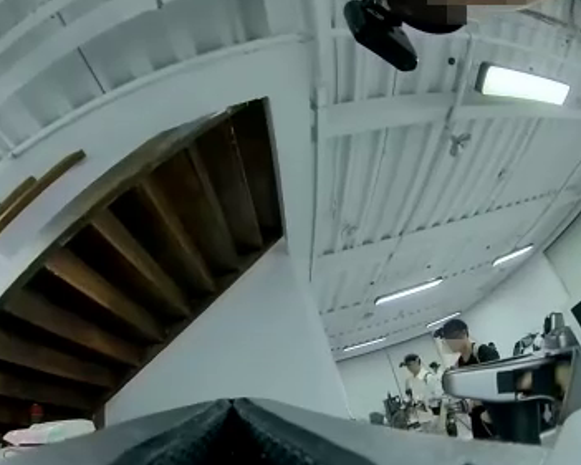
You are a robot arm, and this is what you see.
How far is the surface at (371, 404) from the surface at (288, 364)? Answer: Around 15.4 ft, point to point.
Find which of the surface at (288, 364) and the surface at (371, 404) lies farther from the camera. Answer: It would be the surface at (371, 404).
The surface at (252, 255) and the surface at (356, 376): which is further from the camera? Answer: Looks like the surface at (356, 376).
Which lies at a shorter distance from the camera: the surface at (416, 96) or the surface at (295, 131)? Answer: The surface at (295, 131) is in front.
distance camera the surface at (252, 239) Answer: Its depth is about 6.5 ft.
How much distance lies between the surface at (252, 255) and the surface at (356, 376), point to point? Answer: ~15.6 ft
